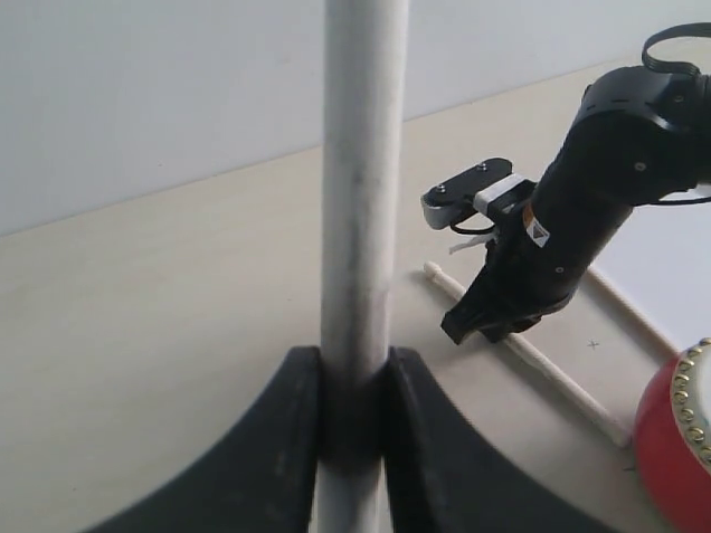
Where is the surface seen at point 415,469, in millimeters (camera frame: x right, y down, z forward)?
(8, 28, 77)

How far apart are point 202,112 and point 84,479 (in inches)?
15.09

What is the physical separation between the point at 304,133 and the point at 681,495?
0.525 m

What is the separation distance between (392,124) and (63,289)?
57.9 cm

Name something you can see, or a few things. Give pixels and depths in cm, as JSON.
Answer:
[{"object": "pale wall", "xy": [166, 88], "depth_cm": 58.1}]

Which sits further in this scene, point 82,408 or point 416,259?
point 416,259

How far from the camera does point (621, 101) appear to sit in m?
0.293

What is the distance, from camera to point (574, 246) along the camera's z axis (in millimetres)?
358

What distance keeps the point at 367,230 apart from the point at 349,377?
2.8 centimetres

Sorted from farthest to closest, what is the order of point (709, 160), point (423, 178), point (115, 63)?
point (423, 178)
point (115, 63)
point (709, 160)

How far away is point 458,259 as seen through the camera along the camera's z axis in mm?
557

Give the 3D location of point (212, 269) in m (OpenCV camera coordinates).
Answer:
(-0.150, 0.003, 0.578)

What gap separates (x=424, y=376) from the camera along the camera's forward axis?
102 mm

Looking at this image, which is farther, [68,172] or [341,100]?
[68,172]

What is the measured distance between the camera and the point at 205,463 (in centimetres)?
7.5

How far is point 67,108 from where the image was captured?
0.562m

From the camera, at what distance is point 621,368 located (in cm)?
46.6

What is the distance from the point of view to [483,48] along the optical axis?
680mm
